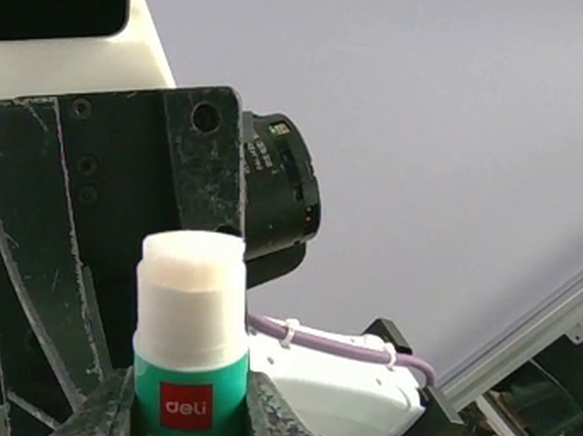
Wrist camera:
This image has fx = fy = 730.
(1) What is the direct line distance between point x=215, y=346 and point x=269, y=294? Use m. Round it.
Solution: 0.68 meters.
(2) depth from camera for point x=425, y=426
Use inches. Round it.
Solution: 18 inches.
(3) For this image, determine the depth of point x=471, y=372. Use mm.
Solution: 829 millimeters.
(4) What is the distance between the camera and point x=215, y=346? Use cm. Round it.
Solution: 11 centimeters.
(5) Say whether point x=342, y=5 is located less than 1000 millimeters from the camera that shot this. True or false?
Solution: True.
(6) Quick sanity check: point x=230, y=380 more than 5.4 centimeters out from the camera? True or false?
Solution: True.
